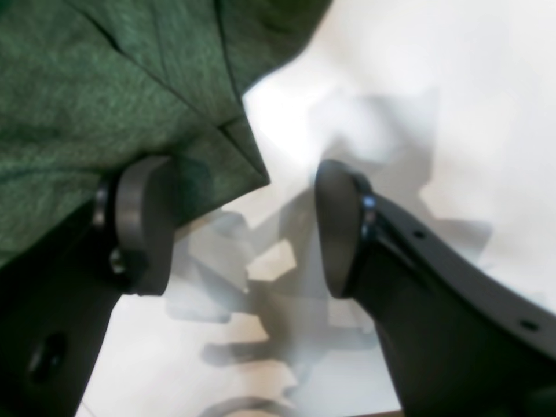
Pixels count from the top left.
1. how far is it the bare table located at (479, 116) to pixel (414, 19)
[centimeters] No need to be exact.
4 centimeters
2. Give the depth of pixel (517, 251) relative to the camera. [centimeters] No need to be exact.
13 centimeters
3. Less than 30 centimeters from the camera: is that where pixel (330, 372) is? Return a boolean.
True
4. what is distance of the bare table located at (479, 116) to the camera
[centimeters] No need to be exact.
11 centimeters
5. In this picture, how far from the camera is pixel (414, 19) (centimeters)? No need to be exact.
10 centimeters
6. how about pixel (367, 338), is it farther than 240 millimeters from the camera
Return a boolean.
False
